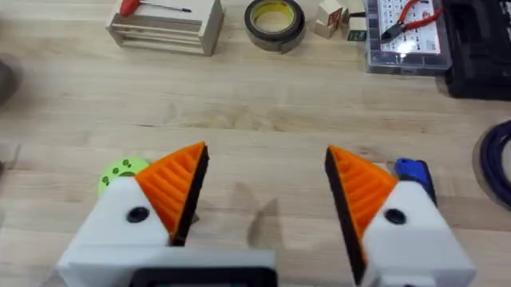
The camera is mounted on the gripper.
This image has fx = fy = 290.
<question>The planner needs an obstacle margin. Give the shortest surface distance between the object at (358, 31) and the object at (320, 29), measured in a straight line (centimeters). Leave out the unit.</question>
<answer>2.1</answer>
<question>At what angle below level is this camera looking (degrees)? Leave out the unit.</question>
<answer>69</answer>
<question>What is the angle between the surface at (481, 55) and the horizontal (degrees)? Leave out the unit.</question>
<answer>4</answer>
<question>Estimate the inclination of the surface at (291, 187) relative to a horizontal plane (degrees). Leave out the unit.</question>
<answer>0</answer>
